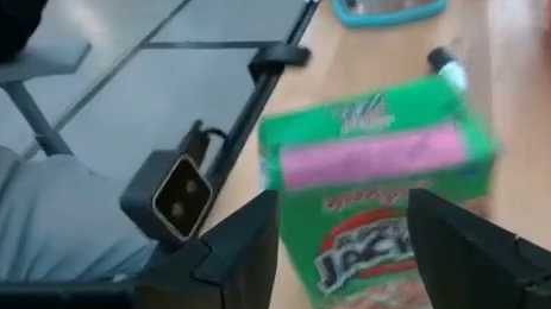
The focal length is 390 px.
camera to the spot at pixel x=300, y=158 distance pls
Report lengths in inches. That's 4.7 inches.
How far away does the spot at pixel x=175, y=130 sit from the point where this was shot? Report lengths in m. I'd estimate 1.764 meters.
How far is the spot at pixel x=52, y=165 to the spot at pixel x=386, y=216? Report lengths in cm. Straight line: 70.8 centimeters.
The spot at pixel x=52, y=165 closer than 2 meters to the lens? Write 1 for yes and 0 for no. 1
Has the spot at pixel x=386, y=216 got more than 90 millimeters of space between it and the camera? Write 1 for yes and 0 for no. 1
